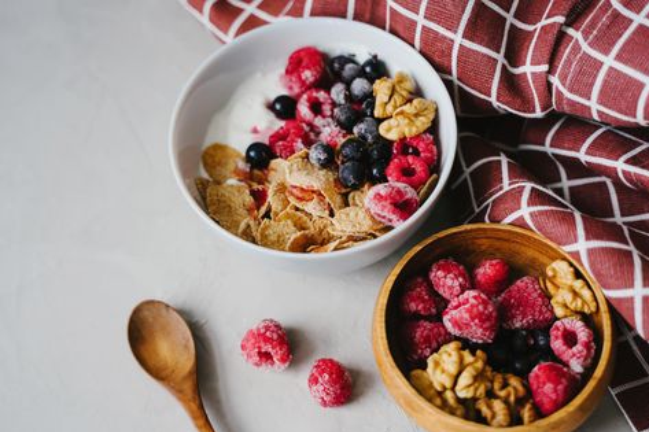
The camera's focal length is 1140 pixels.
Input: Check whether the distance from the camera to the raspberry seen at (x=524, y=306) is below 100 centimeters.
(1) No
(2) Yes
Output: (2)
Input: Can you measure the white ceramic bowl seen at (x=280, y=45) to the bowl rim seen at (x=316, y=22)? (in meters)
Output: 0.024 meters
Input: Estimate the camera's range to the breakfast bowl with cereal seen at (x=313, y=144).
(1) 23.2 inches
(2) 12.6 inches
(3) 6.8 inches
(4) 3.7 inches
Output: (1)
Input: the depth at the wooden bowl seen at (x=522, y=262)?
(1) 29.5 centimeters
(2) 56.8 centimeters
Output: (2)
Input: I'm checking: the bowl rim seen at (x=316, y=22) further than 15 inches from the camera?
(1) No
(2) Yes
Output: (2)
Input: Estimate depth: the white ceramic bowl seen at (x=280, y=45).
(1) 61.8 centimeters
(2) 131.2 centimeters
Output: (1)
